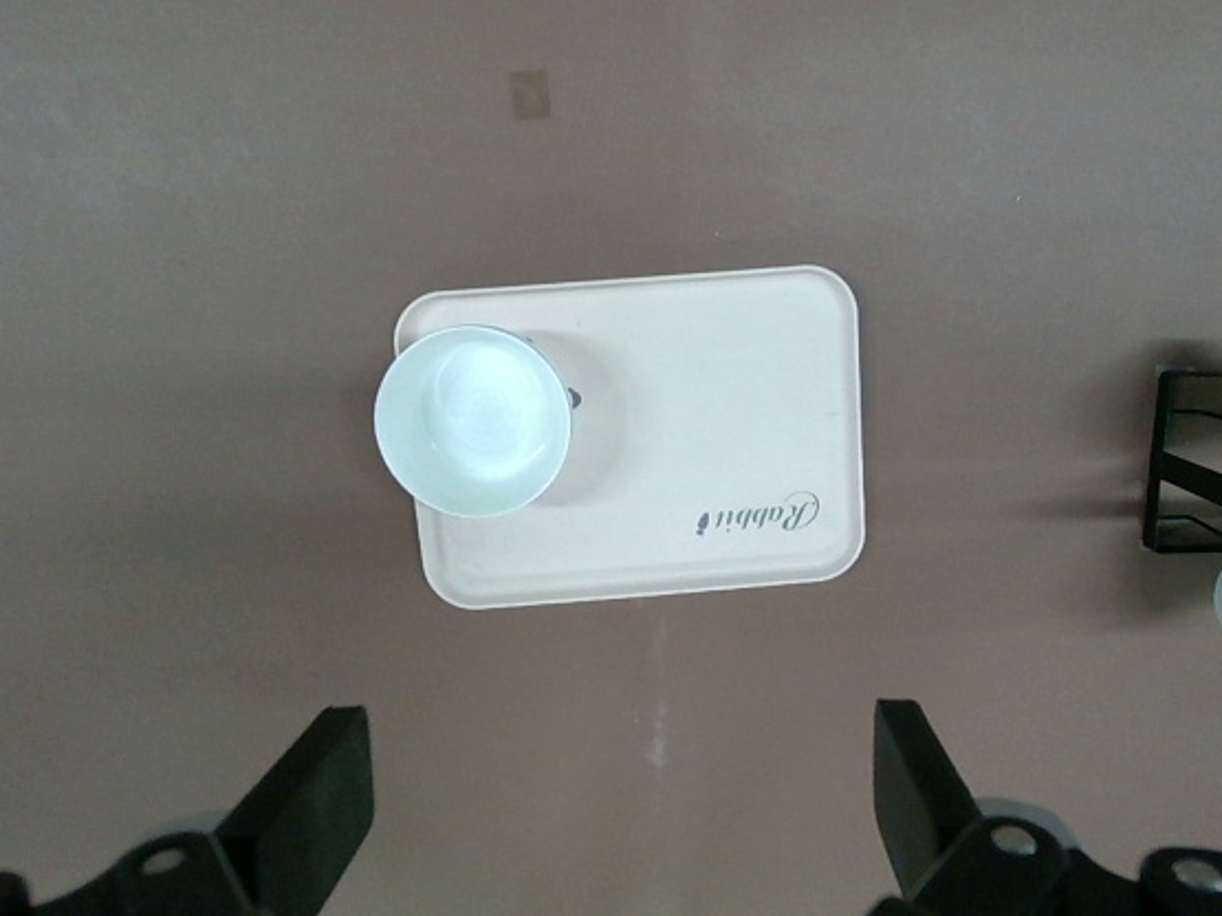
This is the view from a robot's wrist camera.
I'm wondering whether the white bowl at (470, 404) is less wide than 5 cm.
No
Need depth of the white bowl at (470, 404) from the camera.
~22.0 in
